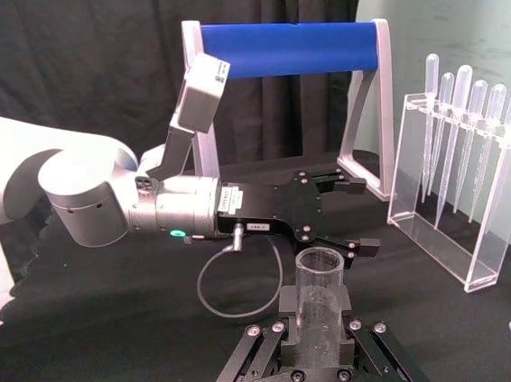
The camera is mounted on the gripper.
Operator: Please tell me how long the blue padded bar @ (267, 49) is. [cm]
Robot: approx. 25.7 centimetres
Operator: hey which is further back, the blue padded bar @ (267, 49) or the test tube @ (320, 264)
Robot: the blue padded bar
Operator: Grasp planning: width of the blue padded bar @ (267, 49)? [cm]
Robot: approx. 6.7 centimetres
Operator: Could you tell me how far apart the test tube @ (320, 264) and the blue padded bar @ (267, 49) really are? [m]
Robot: approx. 0.399 metres
